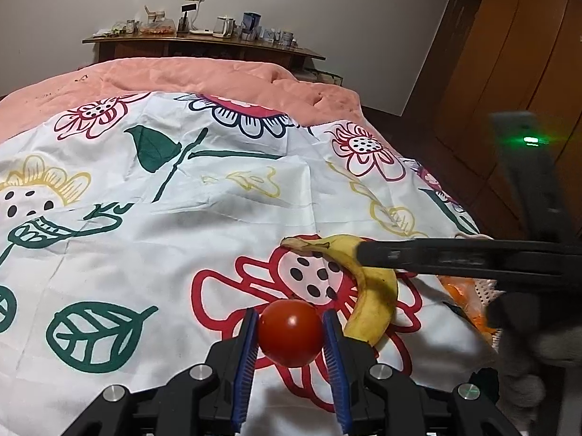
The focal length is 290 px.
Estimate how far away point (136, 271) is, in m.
0.173
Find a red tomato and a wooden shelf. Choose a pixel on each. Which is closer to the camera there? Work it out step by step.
Red tomato: at (290, 335), depth ~ 10.8 cm
Wooden shelf: at (201, 39), depth ~ 173.8 cm
Depths: 10.8 < 173.8
Closer: red tomato
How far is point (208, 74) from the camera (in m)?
0.759
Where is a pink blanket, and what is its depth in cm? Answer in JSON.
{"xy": [196, 76], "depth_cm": 75.9}
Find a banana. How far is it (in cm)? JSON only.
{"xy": [374, 299], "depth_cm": 20.0}
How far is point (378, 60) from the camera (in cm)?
265.4
